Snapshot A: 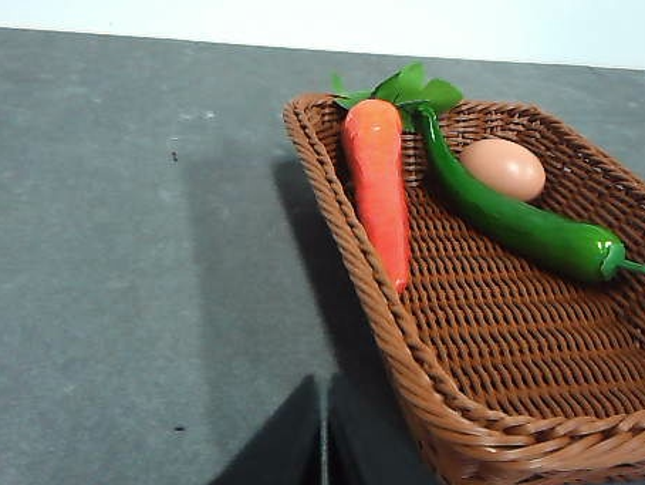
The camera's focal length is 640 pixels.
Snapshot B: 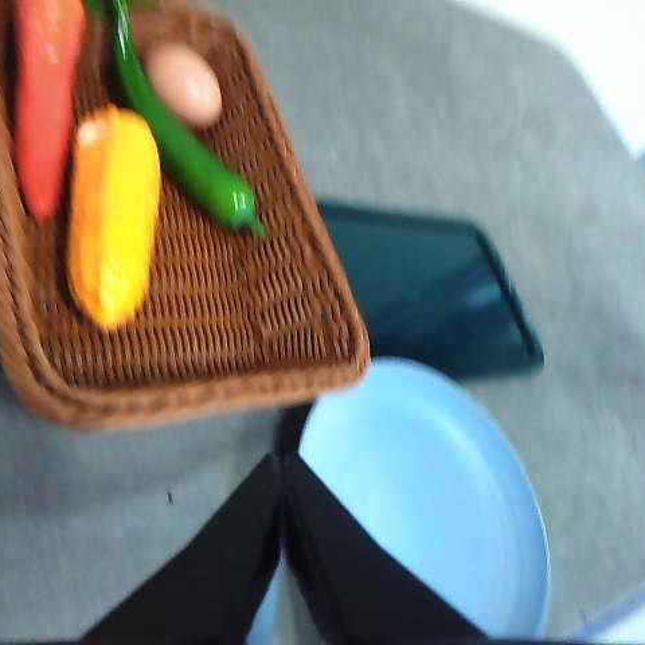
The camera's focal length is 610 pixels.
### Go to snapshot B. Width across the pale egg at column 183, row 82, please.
Around 4.0 cm, I'd say.

